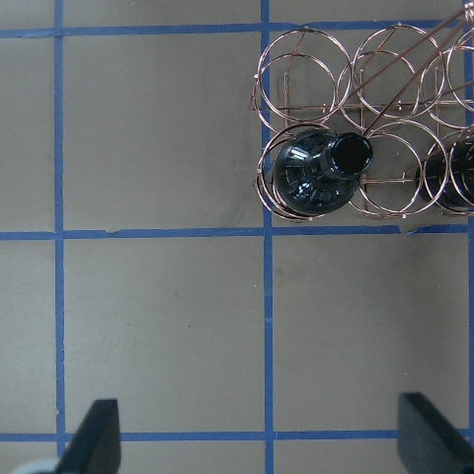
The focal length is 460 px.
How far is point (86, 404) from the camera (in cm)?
53.7
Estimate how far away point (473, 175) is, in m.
0.394
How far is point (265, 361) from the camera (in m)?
0.534
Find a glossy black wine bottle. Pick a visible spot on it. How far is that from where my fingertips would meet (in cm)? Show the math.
Where the fingertips would meet: at (256, 405), depth ≈ 16.0 cm
Glossy black wine bottle: at (321, 163), depth ≈ 30.1 cm
Ahead = object depth - fingertip depth = 30.1 - 16.0 = 14.1 cm
Right of the fingertips ≈ 5.3 cm
Down from the fingertips ≈ -10.7 cm
Total distance = √(ahead² + right² + down²) = √(14.1² + 5.3² + (-10.7)²) = 18.5 cm
